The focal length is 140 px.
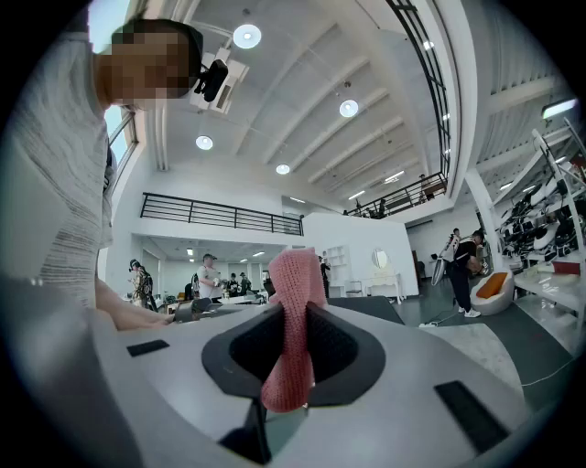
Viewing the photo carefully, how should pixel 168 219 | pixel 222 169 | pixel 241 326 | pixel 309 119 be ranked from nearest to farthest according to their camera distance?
pixel 241 326, pixel 168 219, pixel 309 119, pixel 222 169

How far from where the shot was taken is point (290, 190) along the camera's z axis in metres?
6.315

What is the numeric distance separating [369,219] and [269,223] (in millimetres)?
3630

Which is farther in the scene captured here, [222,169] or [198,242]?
[222,169]

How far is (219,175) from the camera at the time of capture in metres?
4.580

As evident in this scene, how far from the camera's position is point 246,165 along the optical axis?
5.341 meters

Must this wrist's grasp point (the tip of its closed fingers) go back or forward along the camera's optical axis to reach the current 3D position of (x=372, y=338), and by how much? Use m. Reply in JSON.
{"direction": "back", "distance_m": 0.055}

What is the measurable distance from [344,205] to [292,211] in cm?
295.3

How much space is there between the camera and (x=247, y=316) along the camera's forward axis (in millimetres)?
76

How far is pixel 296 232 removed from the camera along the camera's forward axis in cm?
609.3

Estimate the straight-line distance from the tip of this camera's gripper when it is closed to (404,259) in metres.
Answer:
4.249

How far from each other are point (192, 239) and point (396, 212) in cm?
714.6

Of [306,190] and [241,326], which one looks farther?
[306,190]

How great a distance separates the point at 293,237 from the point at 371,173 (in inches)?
185.41

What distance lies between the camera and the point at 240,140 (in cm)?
416.0

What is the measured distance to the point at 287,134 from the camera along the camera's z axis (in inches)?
168.91

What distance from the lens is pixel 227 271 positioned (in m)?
5.518

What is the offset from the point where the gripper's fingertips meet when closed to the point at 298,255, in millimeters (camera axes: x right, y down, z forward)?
(8, -37, 5)

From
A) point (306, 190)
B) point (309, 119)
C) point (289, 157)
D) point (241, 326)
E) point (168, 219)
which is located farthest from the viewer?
point (306, 190)

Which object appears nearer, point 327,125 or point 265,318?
point 265,318

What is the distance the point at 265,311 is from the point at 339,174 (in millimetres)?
7231

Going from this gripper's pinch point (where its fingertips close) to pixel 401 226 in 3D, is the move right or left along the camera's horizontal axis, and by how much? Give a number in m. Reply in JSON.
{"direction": "right", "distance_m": 2.949}

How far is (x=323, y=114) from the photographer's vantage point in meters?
3.696

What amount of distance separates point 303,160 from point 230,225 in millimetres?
4167

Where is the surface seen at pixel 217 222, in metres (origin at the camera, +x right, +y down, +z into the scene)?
(-2.633, -0.429, 4.231)

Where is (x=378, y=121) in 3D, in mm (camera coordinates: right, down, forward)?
(2866, -4001, 3566)

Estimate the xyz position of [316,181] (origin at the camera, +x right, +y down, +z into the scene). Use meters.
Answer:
(1.042, -2.831, 6.908)
